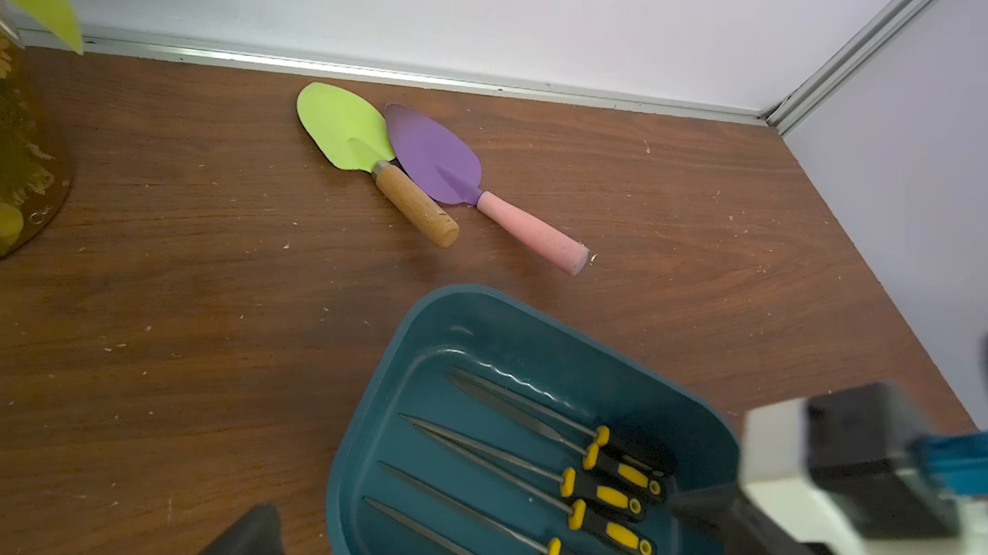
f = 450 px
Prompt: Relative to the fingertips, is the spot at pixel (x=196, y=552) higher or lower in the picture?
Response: lower

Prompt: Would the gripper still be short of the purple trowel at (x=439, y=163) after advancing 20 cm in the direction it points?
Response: yep

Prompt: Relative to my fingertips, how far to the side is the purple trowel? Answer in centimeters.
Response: left: 5.0 cm

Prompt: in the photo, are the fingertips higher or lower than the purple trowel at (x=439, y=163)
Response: lower

